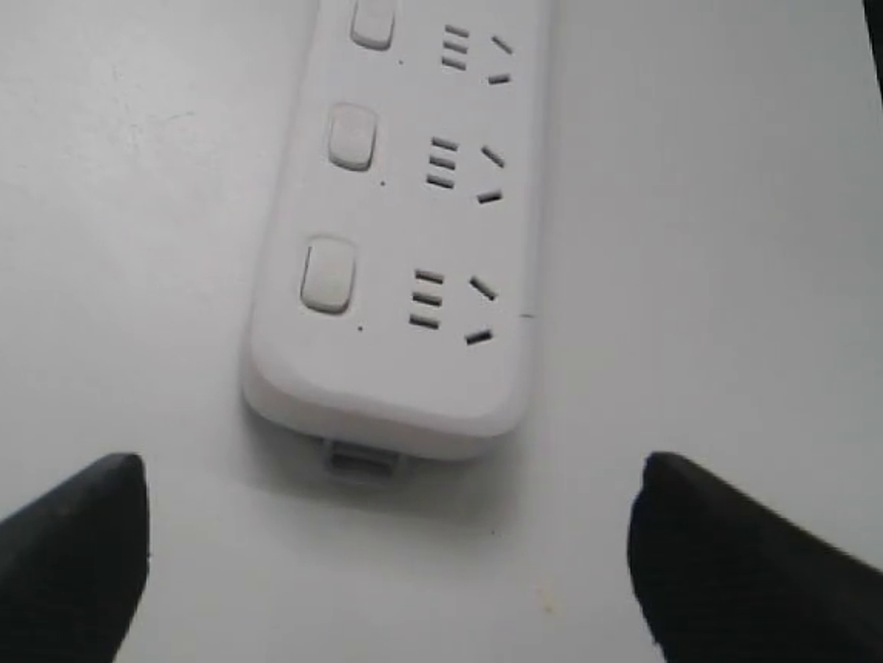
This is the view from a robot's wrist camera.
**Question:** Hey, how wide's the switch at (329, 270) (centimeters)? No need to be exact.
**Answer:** Just about 1 centimeter.

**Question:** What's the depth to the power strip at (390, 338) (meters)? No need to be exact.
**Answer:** 0.18 meters or so.

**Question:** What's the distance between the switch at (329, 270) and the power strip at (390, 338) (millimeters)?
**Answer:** Close to 23 millimeters.

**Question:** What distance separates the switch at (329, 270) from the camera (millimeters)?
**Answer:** Somewhere near 183 millimeters.

